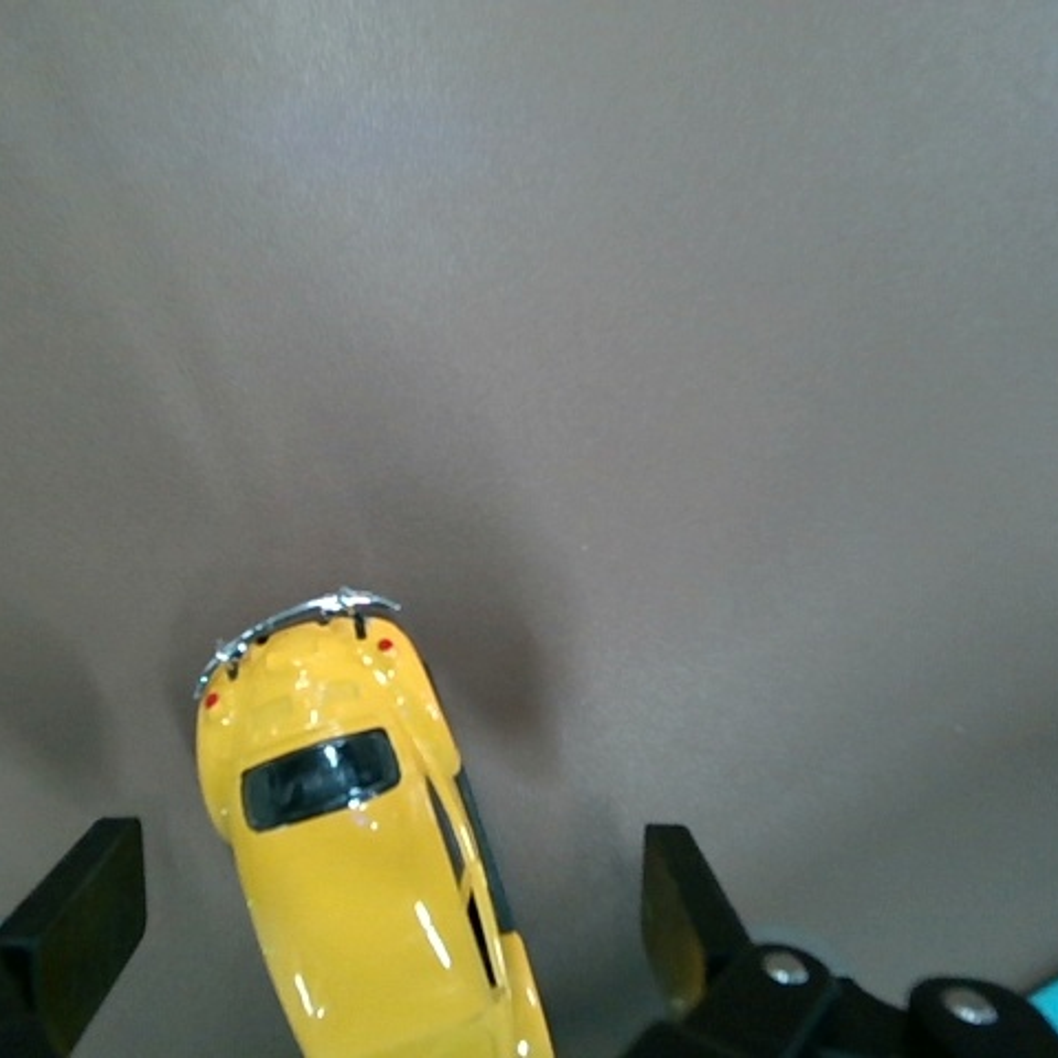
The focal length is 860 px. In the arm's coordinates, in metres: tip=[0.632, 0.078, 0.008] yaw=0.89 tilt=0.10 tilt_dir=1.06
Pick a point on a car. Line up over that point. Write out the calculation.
Car: pixel (353, 860)
Spot straight below the gripper: (401, 842)
Offset right in the picture ≈ -0.008 m
Offset up in the picture ≈ 0.007 m, after correcting for the viewing angle (in raw pixels, the point is below the landing spot)
Picture right, in the arm's axes = (cos(yaw), sin(yaw)) = (cos(0.89), sin(0.89)) = (0.629, 0.777)
Picture up, in the arm's axes = (-sin(yaw), cos(yaw)) = (-0.777, 0.629)
Move = offset right · picture right + offset up · picture up = -0.008 · (0.629, 0.777) + 0.007 · (-0.777, 0.629) = (-0.010, -0.002) m
Target = tip + move = (0.632, 0.078) + (-0.010, -0.002) = (0.622, 0.076) m
Length of the move = √((-0.010)² + (-0.002)²) = 0.010 m
Lined up already (within 0.02 m)? 0.010 < 0.02, so yes
